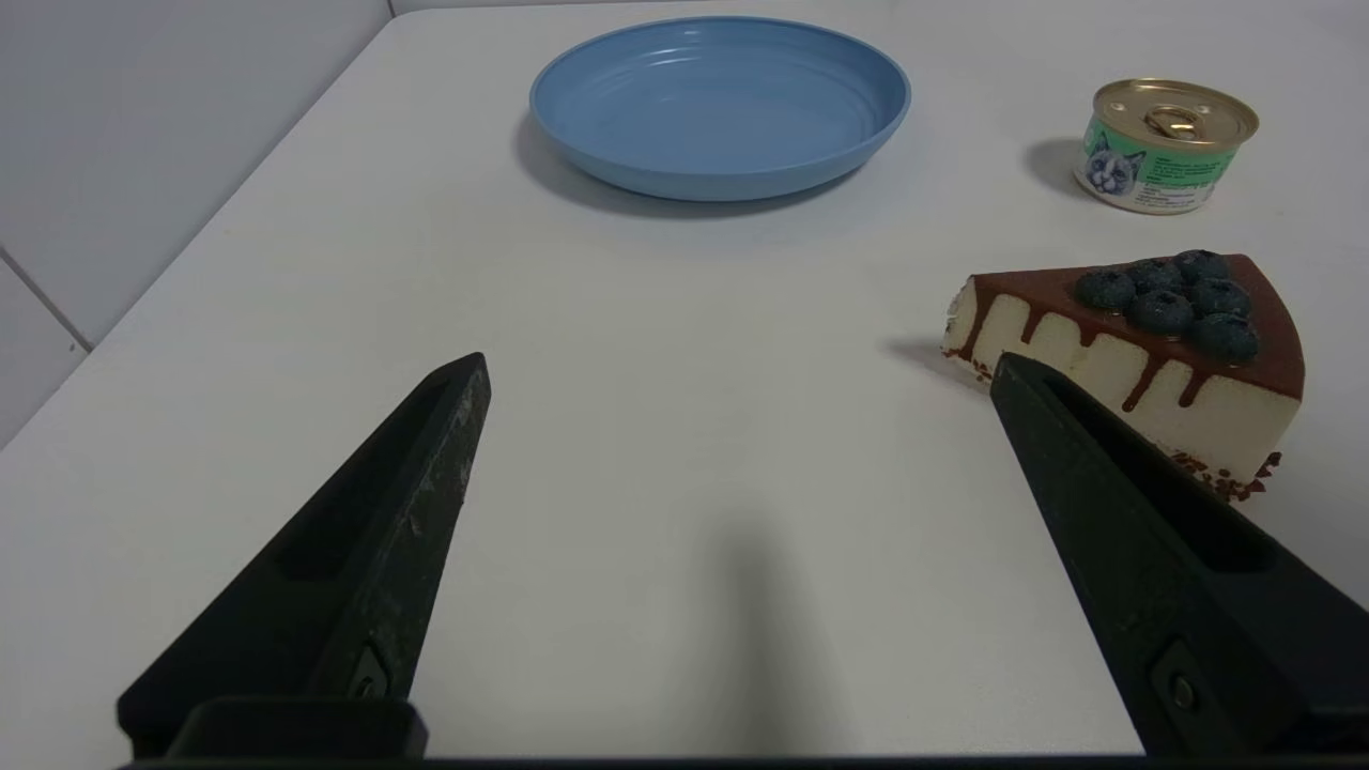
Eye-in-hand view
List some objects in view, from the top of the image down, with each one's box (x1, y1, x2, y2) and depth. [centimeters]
- blue plate: [530, 16, 910, 201]; 39.2 cm
- cat food can: [1074, 78, 1259, 214]; 29.3 cm
- chocolate blueberry cake slice: [942, 250, 1304, 499]; 18.8 cm

